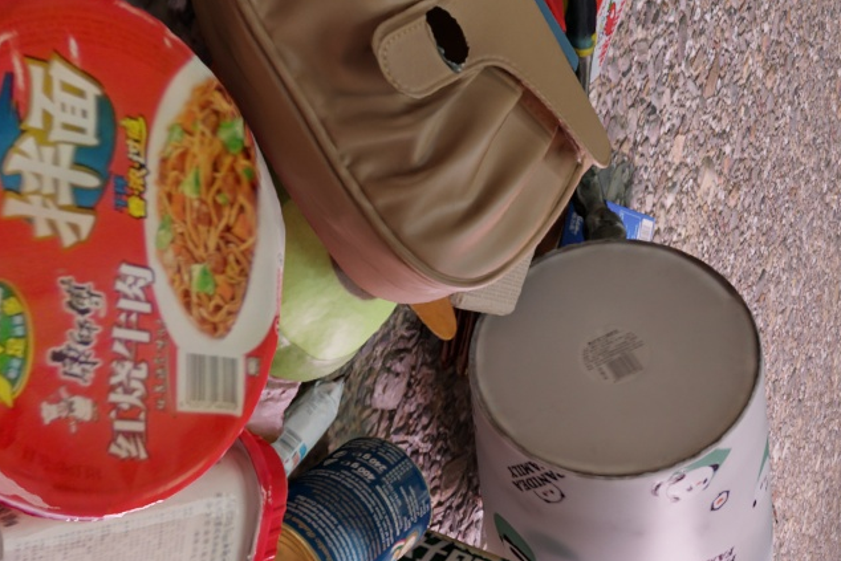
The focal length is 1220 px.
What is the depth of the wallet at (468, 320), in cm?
86.2
